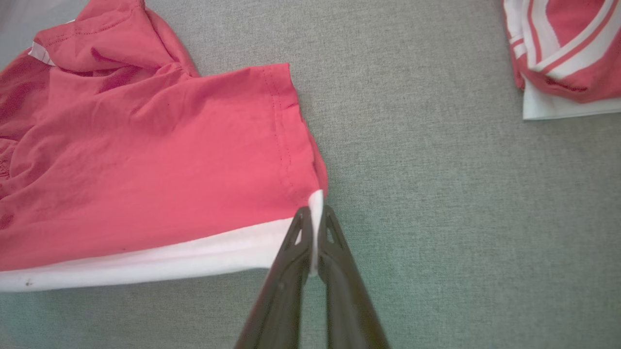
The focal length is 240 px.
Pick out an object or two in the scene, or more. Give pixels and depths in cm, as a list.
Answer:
- garment (160, 165): 18.5 cm

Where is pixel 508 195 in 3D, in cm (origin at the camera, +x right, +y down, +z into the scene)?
(12.4, 0.1, 14.7)

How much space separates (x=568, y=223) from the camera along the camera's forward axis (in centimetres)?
13.9

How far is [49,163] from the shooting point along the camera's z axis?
0.199 m

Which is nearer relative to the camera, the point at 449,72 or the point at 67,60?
the point at 449,72

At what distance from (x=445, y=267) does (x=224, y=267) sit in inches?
5.34

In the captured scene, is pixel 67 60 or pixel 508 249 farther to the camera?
pixel 67 60

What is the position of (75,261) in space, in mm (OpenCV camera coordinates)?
(-181, 51, 177)

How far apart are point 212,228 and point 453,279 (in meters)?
0.160

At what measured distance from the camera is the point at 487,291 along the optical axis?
14.4 centimetres

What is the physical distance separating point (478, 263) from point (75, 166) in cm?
31.2

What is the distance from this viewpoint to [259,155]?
0.169 meters

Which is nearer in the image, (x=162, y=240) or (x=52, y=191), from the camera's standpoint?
(x=162, y=240)

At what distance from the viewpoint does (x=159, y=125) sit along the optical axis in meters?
0.186

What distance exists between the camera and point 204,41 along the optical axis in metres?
0.209

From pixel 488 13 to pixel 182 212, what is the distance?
0.874 ft

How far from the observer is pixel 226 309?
0.571 feet

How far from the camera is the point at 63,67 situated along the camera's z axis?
0.710ft
